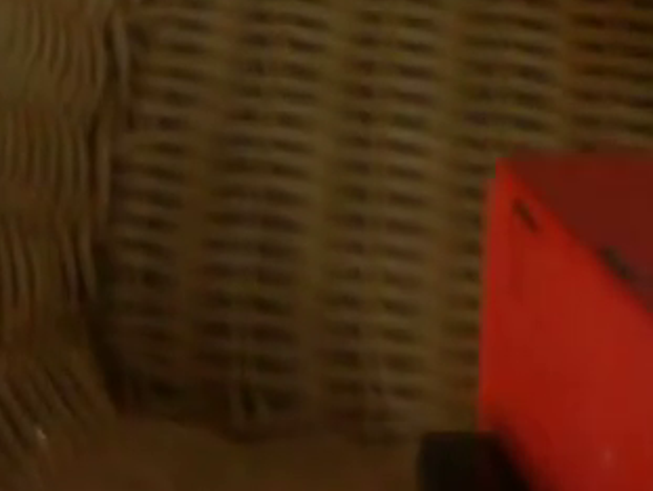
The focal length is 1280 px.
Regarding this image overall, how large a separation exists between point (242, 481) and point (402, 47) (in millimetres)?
100

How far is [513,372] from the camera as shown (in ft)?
0.361

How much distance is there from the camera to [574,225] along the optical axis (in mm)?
100

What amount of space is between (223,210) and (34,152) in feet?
0.137

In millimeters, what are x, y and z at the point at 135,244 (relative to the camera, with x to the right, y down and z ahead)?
(-38, 0, 257)

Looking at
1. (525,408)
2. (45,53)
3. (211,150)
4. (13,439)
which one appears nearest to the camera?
(525,408)

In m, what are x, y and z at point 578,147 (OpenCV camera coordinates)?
(0.052, -0.020, 0.269)

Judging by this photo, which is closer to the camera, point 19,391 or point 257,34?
point 19,391

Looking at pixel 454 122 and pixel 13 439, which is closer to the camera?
pixel 13 439

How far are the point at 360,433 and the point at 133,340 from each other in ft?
0.156

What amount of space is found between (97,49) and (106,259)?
0.142 ft

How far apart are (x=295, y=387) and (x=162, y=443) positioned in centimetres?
3.0

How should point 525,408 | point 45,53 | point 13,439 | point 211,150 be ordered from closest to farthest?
point 525,408
point 13,439
point 45,53
point 211,150

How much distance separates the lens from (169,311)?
9.99 inches

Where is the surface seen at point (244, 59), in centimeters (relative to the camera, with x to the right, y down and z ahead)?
(-1.7, -3.9, 26.7)

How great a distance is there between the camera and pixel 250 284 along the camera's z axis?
257mm

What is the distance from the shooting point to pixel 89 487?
205mm

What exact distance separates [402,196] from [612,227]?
16.4cm

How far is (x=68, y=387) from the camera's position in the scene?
239 mm

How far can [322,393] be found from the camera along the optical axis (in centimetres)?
25.3

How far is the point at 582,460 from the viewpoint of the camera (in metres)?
0.095

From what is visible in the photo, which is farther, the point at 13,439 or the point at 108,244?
the point at 108,244

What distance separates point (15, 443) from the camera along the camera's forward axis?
21.2 cm
